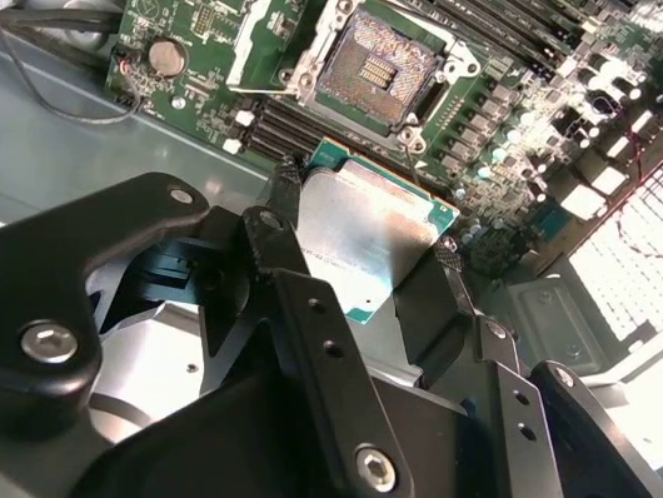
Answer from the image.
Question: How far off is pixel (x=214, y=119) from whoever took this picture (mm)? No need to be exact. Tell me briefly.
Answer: Roughly 313 mm.

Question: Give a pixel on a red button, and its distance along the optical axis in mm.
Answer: I don't see a red button.

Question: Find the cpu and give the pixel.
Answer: (x=370, y=240)

